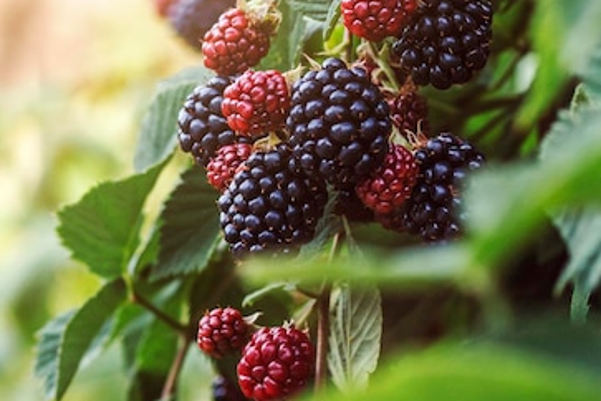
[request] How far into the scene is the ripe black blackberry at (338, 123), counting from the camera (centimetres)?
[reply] The camera is 32.1 centimetres from the ripe black blackberry at (338, 123).
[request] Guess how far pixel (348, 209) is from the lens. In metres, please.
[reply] It's roughly 0.344 metres from the lens.
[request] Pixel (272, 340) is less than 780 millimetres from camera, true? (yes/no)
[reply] Yes
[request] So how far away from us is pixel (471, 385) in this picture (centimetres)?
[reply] The camera is 23.2 centimetres from pixel (471, 385).
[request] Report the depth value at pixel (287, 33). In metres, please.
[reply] That's 0.370 metres.
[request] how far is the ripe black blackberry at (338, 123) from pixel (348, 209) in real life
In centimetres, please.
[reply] Somewhere around 2.9 centimetres.
